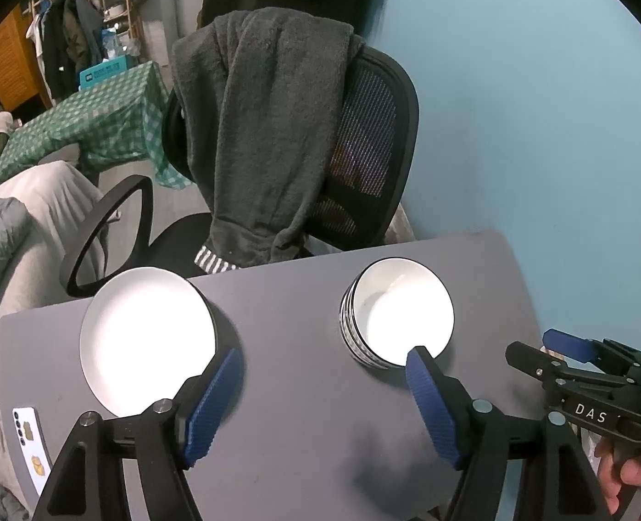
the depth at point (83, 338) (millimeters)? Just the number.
217
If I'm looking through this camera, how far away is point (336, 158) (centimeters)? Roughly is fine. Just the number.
40
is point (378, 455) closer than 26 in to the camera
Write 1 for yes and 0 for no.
1
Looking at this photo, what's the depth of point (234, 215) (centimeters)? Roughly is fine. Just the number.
53
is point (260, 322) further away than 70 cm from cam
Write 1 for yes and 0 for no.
0
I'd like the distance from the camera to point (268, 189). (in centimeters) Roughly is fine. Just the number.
46
